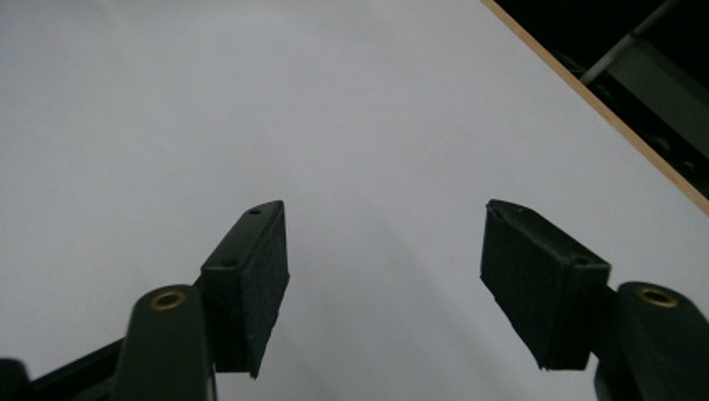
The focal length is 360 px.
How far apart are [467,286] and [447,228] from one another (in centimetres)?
3.6

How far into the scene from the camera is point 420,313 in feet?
0.60

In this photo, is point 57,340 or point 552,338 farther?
point 57,340

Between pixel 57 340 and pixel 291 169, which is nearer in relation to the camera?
pixel 57 340

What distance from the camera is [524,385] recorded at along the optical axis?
18.2 centimetres

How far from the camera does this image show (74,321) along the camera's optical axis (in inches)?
5.29

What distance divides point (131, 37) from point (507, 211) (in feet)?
0.75

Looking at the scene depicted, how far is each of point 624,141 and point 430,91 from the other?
21.1 centimetres

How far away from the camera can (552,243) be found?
0.08 meters

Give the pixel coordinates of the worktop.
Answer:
[602, 107]

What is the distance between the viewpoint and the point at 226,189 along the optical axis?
18.1 centimetres

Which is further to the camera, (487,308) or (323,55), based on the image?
(323,55)

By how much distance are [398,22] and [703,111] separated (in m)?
1.50

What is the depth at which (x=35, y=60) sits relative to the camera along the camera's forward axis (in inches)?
7.21

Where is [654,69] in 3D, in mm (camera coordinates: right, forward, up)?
(1064, 1277, 463)

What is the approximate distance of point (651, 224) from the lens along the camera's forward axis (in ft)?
0.95

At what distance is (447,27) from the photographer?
0.34 m

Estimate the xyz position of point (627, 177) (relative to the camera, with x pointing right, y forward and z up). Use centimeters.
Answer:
(23.8, 31.3, 1.9)
